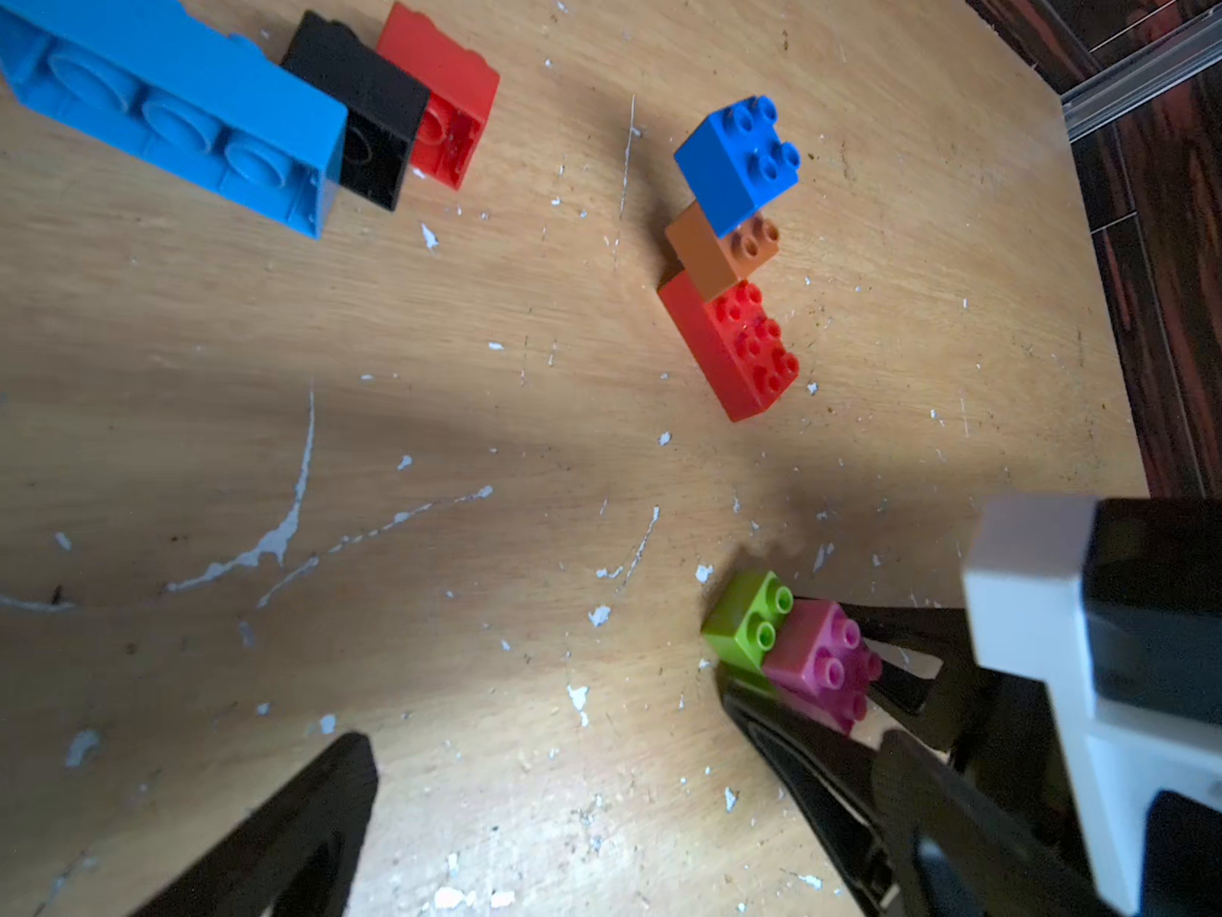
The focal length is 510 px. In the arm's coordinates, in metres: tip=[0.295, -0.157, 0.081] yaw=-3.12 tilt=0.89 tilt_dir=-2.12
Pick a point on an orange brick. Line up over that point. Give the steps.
Orange brick: pixel (720, 262)
Going straight down, the gripper lands at: (478, 696)
Offset right in the image ≈ 0.068 m
Offset up in the image ≈ 0.140 m
Image right, in the arm's axes = (cos(yaw), sin(yaw)) = (cos(-3.12), sin(-3.12)) = (-1.000, -0.022)
Image up, in the arm's axes = (-sin(yaw), cos(yaw)) = (0.022, -1.000)
Move = offset right · image right + offset up · image up = 0.068 · (-1.000, -0.022) + 0.140 · (0.022, -1.000) = (-0.065, -0.141) m
New position = tip + move = (0.295, -0.157) + (-0.065, -0.141) = (0.230, -0.298) m
Distance to move = √((-0.065)² + (-0.141)²) = 0.155 m
Lined up before moving (within 0.02 m)? 0.155 ≥ 0.02, so no
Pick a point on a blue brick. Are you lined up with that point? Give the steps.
Blue brick: pixel (119, 68)
Going straight down, the gripper lands at: (478, 696)
Offset right in the image ≈ -0.099 m
Offset up in the image ≈ 0.133 m
Image right, in the arm's axes = (cos(yaw), sin(yaw)) = (cos(-3.12), sin(-3.12)) = (-1.000, -0.022)
Image up, in the arm's axes = (-sin(yaw), cos(yaw)) = (0.022, -1.000)
Move = offset right · image right + offset up · image up = -0.099 · (-1.000, -0.022) + 0.133 · (0.022, -1.000) = (0.102, -0.131) m
New position = tip + move = (0.295, -0.157) + (0.102, -0.131) = (0.397, -0.288) m
Distance to move = √(0.102² + (-0.131)²) = 0.166 m
Lined up (within 0.02 m)? 0.166 ≥ 0.02, so no
